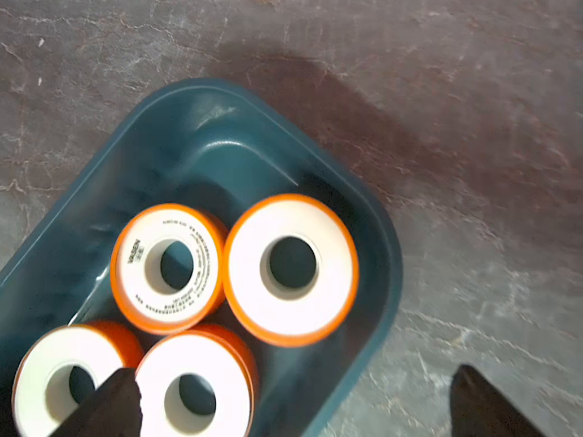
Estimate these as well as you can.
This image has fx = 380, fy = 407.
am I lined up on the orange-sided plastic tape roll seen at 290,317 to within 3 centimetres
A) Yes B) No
B
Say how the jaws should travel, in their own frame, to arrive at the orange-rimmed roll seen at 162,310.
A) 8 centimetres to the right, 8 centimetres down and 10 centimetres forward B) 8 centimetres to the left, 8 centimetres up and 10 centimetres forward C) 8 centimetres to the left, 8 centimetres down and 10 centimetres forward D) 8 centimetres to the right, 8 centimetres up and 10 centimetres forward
C
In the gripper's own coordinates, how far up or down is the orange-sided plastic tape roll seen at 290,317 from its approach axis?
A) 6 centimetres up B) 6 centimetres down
B
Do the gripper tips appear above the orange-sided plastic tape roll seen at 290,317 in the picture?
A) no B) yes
A
